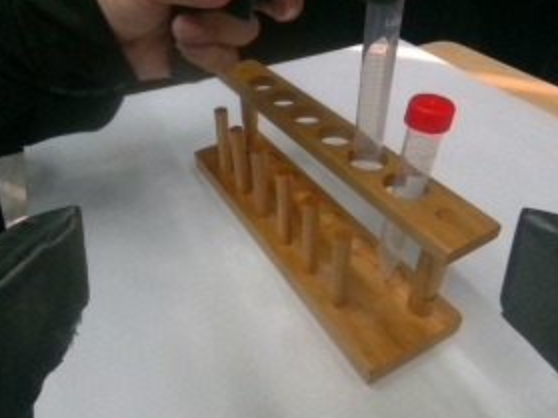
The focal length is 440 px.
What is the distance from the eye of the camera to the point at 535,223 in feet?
0.26

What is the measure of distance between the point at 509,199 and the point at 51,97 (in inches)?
13.85

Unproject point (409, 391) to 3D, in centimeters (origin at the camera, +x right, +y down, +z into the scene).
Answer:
(6.8, 9.6, 23.7)

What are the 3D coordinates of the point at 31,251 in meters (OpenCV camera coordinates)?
(-0.039, 0.007, 0.066)

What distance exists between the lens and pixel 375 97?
22.4cm

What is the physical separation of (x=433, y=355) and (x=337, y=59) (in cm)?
42.4

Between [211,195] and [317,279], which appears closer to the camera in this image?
[317,279]

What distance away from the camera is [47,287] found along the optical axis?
6.9 cm

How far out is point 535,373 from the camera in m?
0.24

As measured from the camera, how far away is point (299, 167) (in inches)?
15.59

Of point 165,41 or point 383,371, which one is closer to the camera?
point 383,371

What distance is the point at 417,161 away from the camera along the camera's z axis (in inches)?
8.49

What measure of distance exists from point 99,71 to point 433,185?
21.6cm

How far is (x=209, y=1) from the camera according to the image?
0.21m

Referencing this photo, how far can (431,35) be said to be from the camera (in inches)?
59.14

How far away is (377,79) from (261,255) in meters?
0.15

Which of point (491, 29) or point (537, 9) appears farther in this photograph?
point (491, 29)

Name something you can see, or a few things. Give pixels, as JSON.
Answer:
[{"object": "wooden rack", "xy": [347, 209]}]
